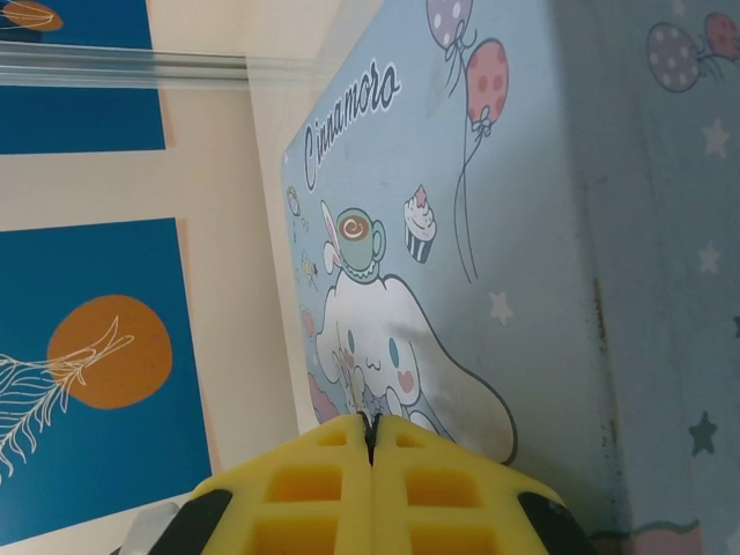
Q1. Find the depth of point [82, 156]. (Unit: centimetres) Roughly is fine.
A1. ~67 cm

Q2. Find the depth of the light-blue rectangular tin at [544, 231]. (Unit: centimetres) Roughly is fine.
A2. ~6 cm

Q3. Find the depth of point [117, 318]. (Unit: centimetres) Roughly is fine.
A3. ~66 cm

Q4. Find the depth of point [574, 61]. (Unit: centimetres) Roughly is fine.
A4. ~6 cm

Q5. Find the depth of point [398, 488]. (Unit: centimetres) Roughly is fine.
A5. ~6 cm

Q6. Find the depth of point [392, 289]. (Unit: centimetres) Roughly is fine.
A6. ~11 cm

